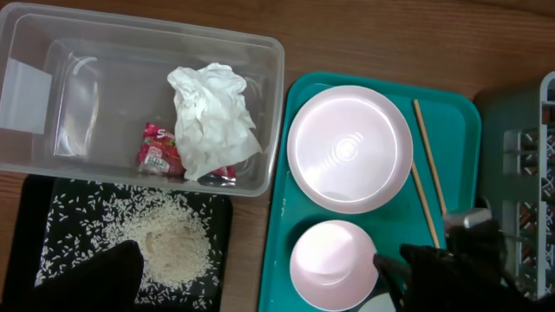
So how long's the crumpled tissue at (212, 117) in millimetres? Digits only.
140
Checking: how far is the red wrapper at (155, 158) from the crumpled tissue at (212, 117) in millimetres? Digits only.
94
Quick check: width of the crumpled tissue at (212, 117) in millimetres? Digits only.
98
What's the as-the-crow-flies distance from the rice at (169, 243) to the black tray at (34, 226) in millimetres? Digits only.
185
